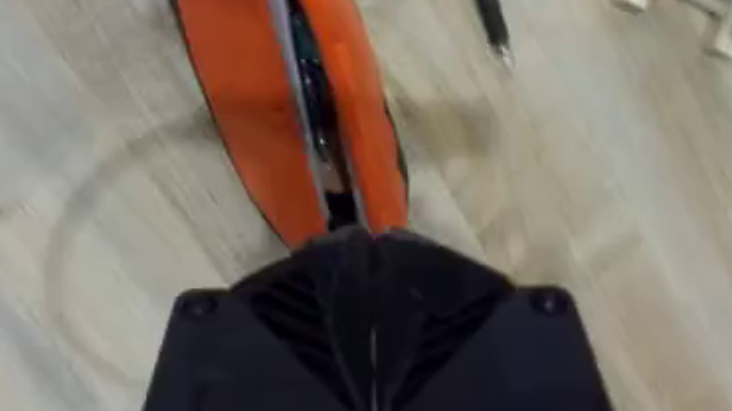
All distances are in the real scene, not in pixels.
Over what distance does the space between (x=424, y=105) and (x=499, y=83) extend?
4.7 cm

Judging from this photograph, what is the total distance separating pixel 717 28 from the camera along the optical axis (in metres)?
0.431

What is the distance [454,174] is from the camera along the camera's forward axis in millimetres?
423

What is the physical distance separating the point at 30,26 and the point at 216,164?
0.116 metres

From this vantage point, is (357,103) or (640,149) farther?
(640,149)

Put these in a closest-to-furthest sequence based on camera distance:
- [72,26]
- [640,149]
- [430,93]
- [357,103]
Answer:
[357,103] < [72,26] < [430,93] < [640,149]

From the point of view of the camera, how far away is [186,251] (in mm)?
402

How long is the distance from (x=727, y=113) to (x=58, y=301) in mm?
411

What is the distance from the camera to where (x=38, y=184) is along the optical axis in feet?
1.253

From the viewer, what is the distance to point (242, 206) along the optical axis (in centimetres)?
40.3

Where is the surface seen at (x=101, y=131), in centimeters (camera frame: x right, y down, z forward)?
(-14.0, -3.9, 38.4)

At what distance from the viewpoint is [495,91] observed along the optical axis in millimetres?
420

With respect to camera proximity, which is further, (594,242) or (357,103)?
(594,242)

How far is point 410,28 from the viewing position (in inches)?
15.96

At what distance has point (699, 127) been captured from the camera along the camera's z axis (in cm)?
44.8

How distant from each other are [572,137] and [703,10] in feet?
0.362

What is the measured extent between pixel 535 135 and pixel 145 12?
0.752 feet

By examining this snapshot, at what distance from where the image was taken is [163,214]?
396 mm

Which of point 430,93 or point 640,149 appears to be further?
point 640,149

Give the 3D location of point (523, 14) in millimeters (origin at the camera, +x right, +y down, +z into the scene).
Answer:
(91, -110, 416)

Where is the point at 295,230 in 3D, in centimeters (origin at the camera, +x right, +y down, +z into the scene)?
(-3.4, 1.2, 35.5)

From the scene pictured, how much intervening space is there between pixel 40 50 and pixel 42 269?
116mm

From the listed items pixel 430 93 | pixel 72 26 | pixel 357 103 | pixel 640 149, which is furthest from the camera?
pixel 640 149
